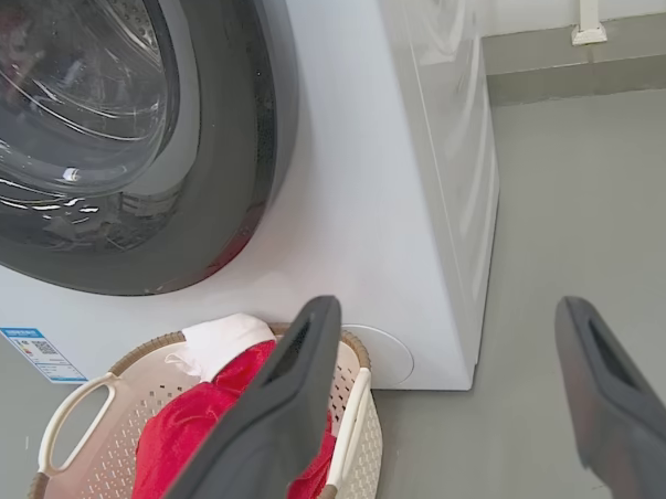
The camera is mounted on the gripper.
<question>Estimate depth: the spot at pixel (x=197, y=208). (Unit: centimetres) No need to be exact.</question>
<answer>47 cm</answer>
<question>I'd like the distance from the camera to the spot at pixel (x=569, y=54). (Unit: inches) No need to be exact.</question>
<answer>42 in</answer>
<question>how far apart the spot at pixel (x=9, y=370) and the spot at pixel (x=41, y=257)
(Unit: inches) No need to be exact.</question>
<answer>18 in</answer>
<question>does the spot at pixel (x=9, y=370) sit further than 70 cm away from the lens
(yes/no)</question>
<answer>yes</answer>
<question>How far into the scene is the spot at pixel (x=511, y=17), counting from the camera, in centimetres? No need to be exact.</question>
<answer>120 cm</answer>
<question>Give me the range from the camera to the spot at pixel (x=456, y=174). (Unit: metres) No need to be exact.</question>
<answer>0.55 m</answer>
